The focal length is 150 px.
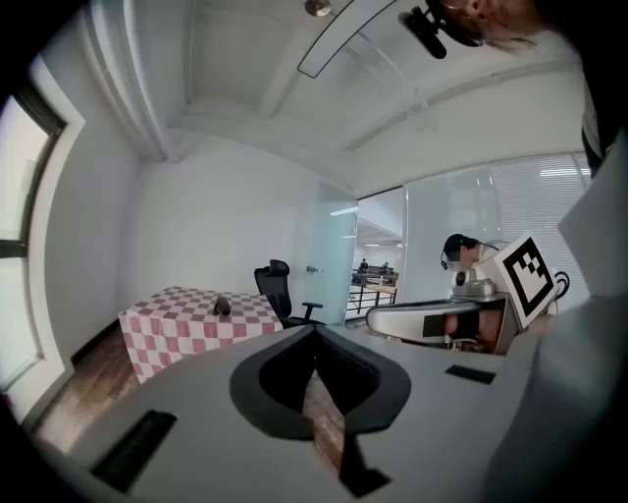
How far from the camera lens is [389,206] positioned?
9.650ft

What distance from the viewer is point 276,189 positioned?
1.855 meters

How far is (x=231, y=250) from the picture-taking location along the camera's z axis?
160.1 centimetres

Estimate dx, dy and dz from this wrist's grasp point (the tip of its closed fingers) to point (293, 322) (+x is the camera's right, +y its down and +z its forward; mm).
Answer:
(-155, 486, 962)

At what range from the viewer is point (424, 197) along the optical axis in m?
1.587

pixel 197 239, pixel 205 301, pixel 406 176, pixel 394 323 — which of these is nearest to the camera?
pixel 394 323

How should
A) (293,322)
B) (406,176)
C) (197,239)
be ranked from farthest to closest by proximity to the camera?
(406,176) → (197,239) → (293,322)

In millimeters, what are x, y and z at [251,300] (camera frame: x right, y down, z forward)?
(-465, 361, 1049)

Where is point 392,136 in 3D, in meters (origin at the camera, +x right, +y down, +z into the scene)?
(1.374, -2.006, 1.976)

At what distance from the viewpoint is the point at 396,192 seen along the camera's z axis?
2.124 meters

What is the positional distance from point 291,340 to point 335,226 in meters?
2.300

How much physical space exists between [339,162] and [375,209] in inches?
50.67

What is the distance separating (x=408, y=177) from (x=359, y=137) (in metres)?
1.268

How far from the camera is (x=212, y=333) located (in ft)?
1.867

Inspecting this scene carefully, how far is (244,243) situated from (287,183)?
0.998 m

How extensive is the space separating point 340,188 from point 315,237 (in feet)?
3.345

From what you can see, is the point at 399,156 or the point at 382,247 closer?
the point at 399,156

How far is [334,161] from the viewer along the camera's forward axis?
2.494 metres

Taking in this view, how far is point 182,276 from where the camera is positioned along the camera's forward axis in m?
1.305

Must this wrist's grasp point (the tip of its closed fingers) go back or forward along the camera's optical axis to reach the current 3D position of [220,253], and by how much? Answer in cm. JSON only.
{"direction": "forward", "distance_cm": 142.6}

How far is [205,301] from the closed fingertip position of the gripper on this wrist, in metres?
1.040

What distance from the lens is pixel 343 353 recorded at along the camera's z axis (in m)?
0.072

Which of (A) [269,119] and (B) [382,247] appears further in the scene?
(B) [382,247]

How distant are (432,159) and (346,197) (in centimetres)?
143.6

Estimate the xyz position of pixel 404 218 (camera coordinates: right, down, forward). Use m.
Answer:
(1.234, -0.458, 1.784)

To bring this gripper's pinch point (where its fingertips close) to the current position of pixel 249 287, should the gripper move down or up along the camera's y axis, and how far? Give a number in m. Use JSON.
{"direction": "down", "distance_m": 0.374}
